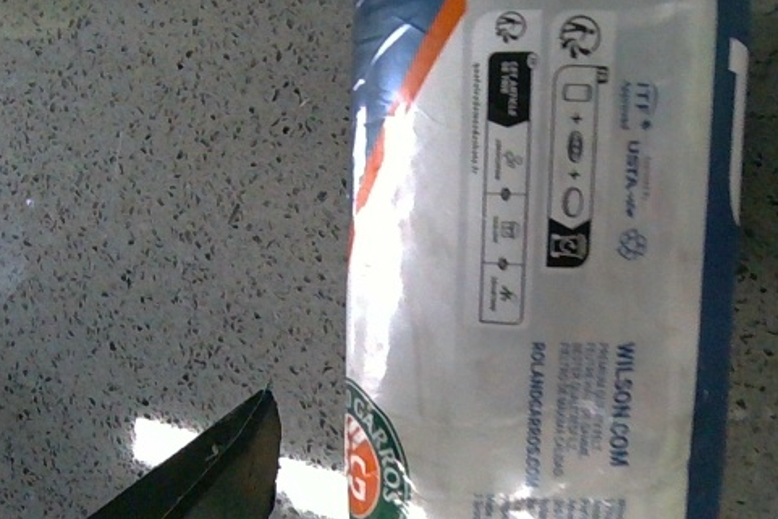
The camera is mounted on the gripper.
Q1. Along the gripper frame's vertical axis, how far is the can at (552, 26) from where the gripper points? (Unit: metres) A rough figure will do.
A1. 0.05 up

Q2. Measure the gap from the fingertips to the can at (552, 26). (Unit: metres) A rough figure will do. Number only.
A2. 0.06

